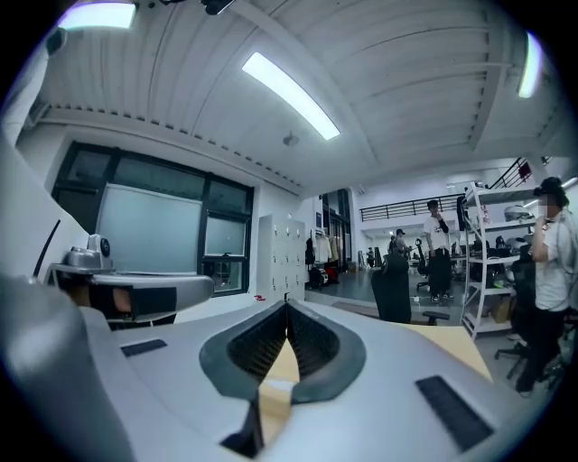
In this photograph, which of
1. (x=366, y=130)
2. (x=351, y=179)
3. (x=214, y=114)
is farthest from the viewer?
(x=351, y=179)

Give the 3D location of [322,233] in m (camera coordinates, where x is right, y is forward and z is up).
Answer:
(0.954, 3.615, -0.013)

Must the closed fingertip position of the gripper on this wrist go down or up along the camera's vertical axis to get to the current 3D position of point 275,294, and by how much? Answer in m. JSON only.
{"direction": "down", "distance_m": 0.969}

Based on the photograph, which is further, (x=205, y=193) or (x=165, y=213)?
(x=205, y=193)

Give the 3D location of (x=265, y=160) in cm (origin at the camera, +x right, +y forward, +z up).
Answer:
(-41.5, 235.1, 135.2)

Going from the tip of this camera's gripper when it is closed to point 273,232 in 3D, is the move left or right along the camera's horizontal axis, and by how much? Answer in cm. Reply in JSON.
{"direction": "left", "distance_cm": 22.3}

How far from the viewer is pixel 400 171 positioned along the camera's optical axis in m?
1.917

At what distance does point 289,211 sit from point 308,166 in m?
1.095

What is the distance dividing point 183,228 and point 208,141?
4.791 ft

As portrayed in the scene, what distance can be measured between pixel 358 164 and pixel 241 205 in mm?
2468

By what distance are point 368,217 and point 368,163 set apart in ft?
13.050

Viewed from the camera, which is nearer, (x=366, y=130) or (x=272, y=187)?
(x=366, y=130)

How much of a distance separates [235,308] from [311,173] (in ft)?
9.763

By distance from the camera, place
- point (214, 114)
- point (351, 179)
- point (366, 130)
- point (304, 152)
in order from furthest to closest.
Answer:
1. point (351, 179)
2. point (304, 152)
3. point (366, 130)
4. point (214, 114)

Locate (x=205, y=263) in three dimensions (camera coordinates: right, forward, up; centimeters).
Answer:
(-141.9, 213.8, -54.0)

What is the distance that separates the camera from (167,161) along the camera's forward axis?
1661 millimetres

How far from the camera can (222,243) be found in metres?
2.335

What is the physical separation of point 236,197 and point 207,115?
1.566 m

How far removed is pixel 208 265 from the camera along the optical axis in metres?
2.166

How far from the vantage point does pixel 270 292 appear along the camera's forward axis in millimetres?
2073

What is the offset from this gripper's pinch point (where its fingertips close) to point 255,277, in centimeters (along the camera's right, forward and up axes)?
(-58.4, 229.9, -76.7)

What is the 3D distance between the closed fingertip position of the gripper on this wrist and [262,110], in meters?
2.002

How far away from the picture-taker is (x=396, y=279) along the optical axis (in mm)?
886

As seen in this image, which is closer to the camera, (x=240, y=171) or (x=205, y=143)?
(x=205, y=143)

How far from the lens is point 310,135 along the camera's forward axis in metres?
1.747

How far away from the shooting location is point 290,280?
239.4 centimetres

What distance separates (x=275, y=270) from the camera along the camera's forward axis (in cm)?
217.8
